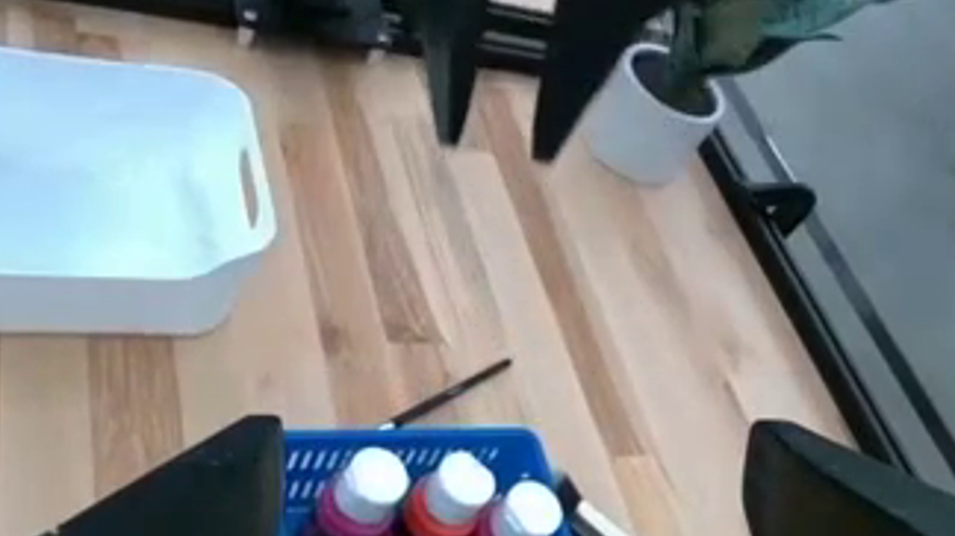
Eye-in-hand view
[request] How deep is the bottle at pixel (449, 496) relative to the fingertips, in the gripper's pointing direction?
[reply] Around 27 cm forward.
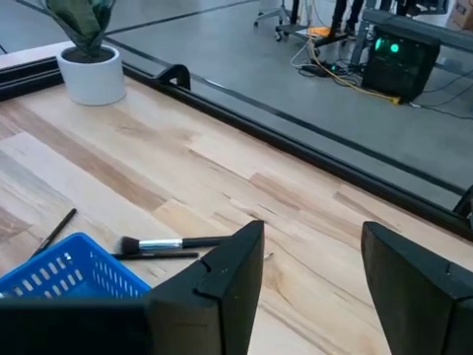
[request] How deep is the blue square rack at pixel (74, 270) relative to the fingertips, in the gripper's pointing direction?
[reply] Around 16 cm forward.
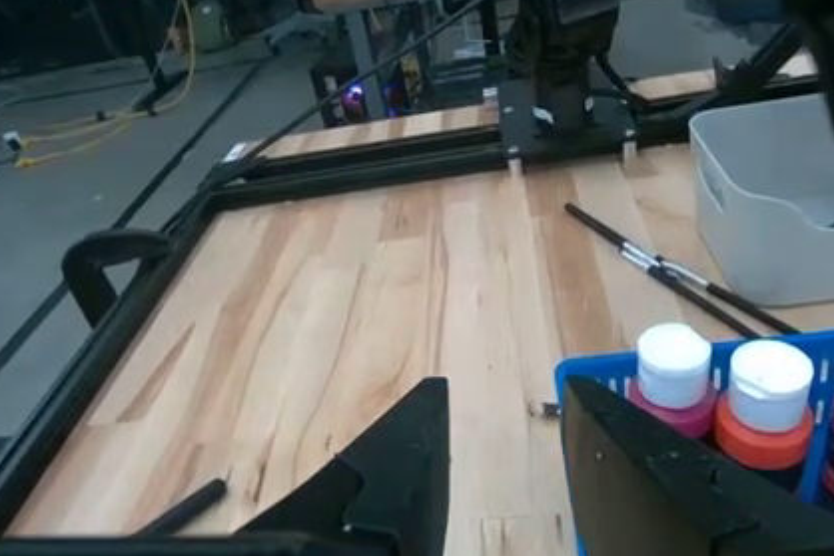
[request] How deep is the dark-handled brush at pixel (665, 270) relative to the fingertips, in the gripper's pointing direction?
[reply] Around 33 cm forward.
